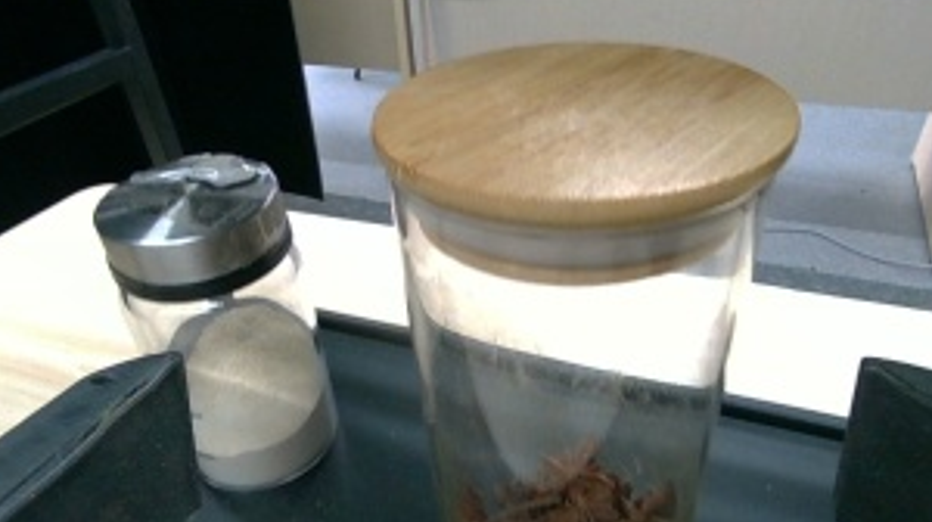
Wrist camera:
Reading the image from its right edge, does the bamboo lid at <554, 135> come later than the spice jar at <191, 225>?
no

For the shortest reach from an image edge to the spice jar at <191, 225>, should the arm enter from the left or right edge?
left

